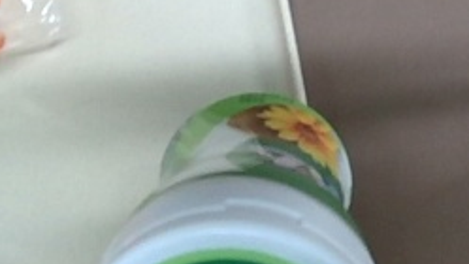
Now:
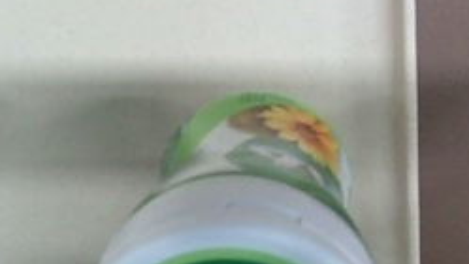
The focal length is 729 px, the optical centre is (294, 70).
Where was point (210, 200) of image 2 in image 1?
moved
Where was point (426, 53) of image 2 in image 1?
hidden
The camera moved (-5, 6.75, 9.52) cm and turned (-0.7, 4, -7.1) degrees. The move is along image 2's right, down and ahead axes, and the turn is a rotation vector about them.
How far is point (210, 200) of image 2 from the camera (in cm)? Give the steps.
Match in image 1: it moved, so can't triangulate
Depth ≈ 12.4 cm
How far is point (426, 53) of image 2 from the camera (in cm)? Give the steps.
Match in image 1: hidden, so can't triangulate
Depth ≈ 22.5 cm
